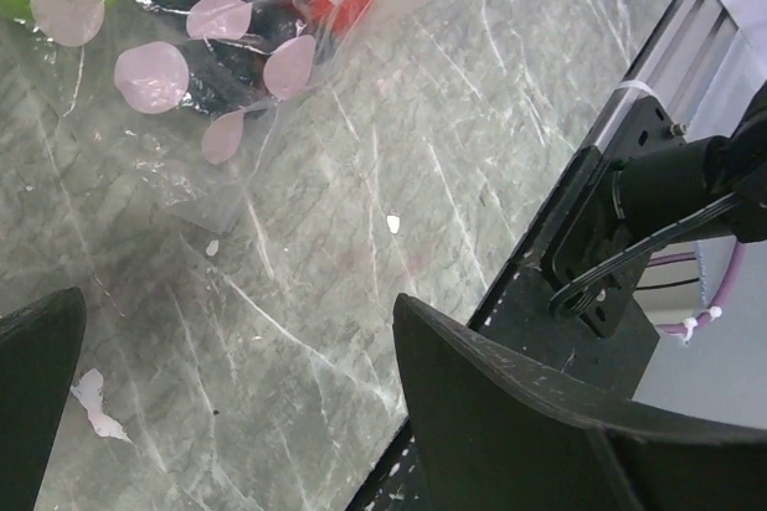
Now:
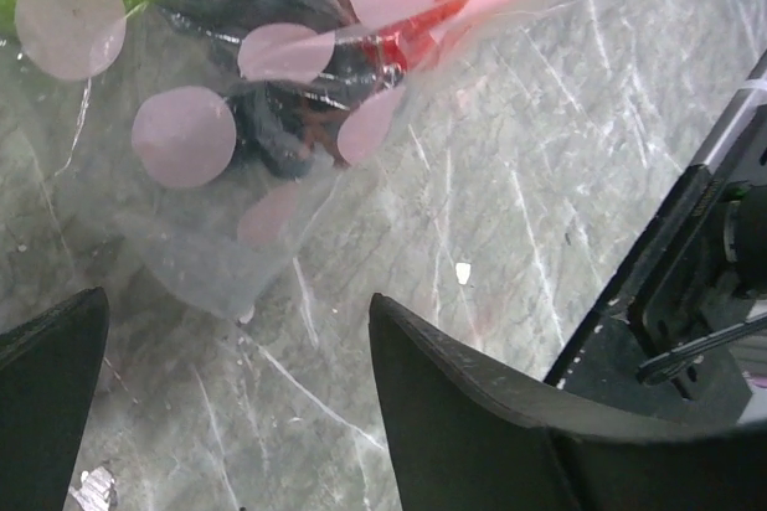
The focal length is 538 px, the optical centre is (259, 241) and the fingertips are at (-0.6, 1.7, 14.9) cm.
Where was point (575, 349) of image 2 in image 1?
[498, 292]
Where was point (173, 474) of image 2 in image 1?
[155, 378]
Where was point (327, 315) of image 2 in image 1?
[279, 253]
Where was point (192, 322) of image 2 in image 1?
[168, 252]
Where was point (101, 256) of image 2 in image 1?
[92, 197]
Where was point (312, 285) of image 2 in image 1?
[265, 228]
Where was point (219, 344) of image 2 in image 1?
[190, 271]
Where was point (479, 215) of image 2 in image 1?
[404, 178]
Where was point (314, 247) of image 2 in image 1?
[266, 197]
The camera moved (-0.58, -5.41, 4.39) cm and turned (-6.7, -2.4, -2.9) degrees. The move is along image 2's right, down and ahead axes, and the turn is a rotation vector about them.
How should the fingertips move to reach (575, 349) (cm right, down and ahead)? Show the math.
In image 1: (498, 292)
Lens distortion: small
Without the rotation = (498, 292) rotated by (6.7, 2.4, 2.9) degrees = (523, 242)
Parallax in y = 242 − 349 = -107 px
Pixels from centre = 242 − 241 = 1 px
Depth = (focal length × move down − pixels from centre × move ahead) / parallax = (538 × (-5.41) − 1 × 4.39) / (-107) = (-2910.58 − 4.39) / (-107) = -2914.97 / (-107) = 27.2 cm
Right of the camera ≈ 16.2 cm
Down from the camera ≈ 5.5 cm
Offset = (right, down, depth) − fingertips = (16.2, 5.5, 27.2) − (-0.6, 1.7, 14.9) = (16.8, 3.8, 12.3) cm
Is that point where the fingertips would close? no
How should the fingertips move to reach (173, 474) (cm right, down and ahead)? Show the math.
In image 1: (155, 378)
Lens distortion: small
Without the rotation = (155, 378) rotated by (6.7, 2.4, 2.9) degrees = (175, 307)
Parallax in y = 307 − 474 = -167 px
Pixels from centre = 307 − 241 = 66 px
Depth = (focal length × move down − pixels from centre × move ahead) / parallax = (538 × (-5.41) − 66 × 4.39) / (-167) = (-2910.58 − 289.74) / (-167) = -3200.32 / (-167) = 19.2 cm
Right of the camera = (x − centre x) × depth / focal length = (173 − 259) × 19.2 / 538 = -3.1 cm
Down from the camera = (y − centre y) × depth / focal length = (474 − 241) × 19.2 / 538 = 8.3 cm
Offset = (right, down, depth) − fingertips = (-3.1, 8.3, 19.2) − (-0.6, 1.7, 14.9) = (-2.5, 6.6, 4.3) cm
Is that point where the fingertips would close? no
